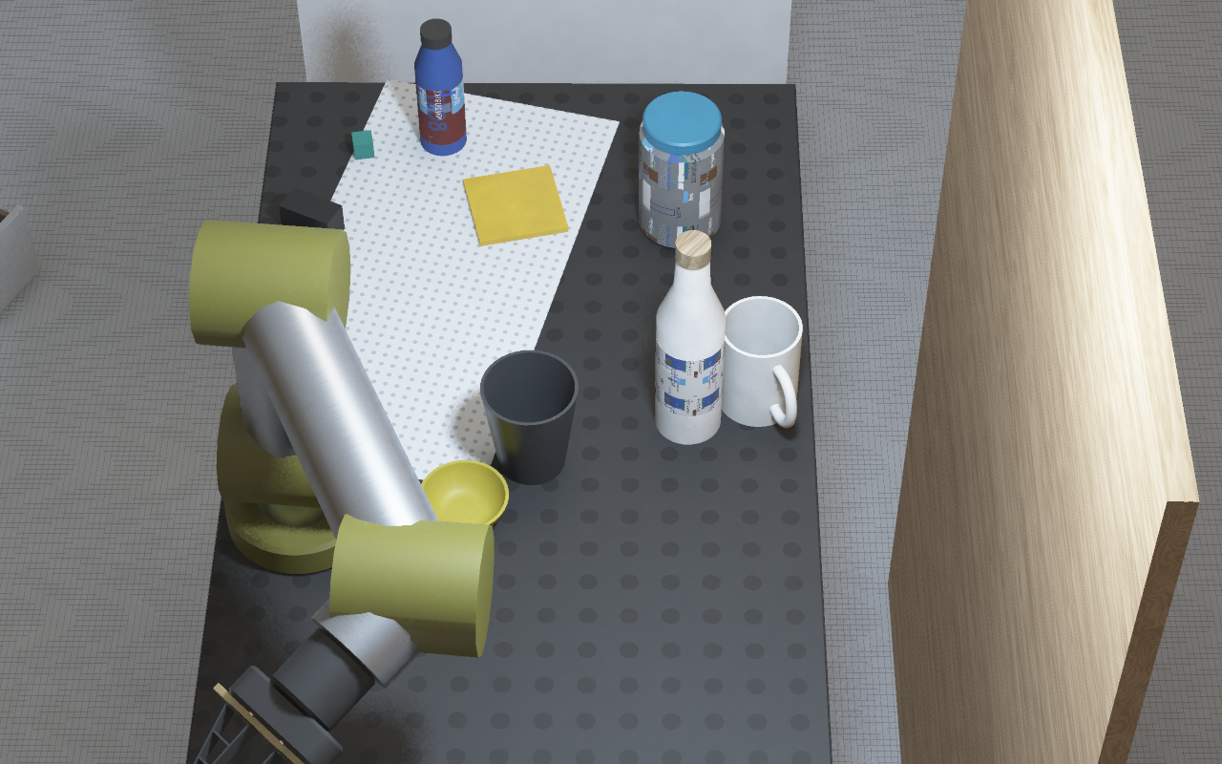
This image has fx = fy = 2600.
The bottle located at 439,91 appears at a camera distance of 2.50 m.
Looking through the camera, the block located at 363,144 is about 2.55 m away.
The distance from the camera to the surface at 618,220 comes out to 2.51 m.
From where the picture was taken, the surface at 490,496 is about 2.28 m away.
